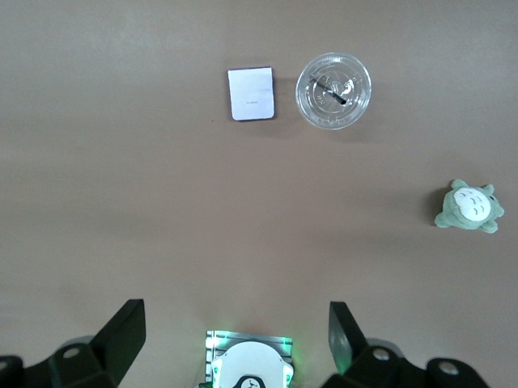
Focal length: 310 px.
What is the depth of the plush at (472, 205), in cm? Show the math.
Actual span ≈ 10.8 cm
Edge pixels: (444, 202), (503, 209)
Span in pixels = √((503 − 444)² + (209 − 202)²) = 59 px
Depth = focal length × actual span ÷ span in pixels = 310 × 10.8 ÷ 59 = 56.7 cm
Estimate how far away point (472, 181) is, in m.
0.576
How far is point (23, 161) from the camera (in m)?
0.613
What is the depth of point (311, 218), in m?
0.616
